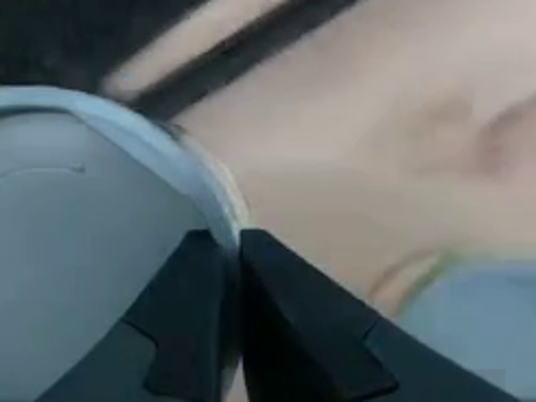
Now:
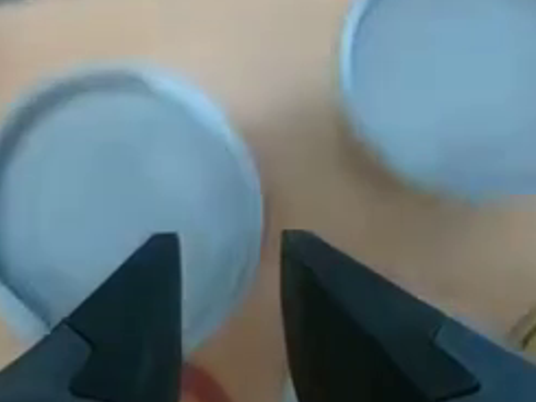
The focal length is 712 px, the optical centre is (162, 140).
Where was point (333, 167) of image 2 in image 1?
hidden
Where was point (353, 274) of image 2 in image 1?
on the gripper
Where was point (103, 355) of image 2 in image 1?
on the gripper
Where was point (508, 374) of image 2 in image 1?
on the gripper
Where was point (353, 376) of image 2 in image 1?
on the gripper
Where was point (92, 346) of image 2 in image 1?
on the gripper
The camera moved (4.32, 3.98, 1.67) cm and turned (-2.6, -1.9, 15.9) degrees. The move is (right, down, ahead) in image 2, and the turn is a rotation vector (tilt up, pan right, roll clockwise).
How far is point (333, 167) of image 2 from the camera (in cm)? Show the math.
Match in image 1: hidden, so can't triangulate
Depth ≈ 22.7 cm
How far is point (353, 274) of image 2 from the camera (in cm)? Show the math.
Match in image 1: it moves with the camera, so can't triangulate
Depth ≈ 8.8 cm
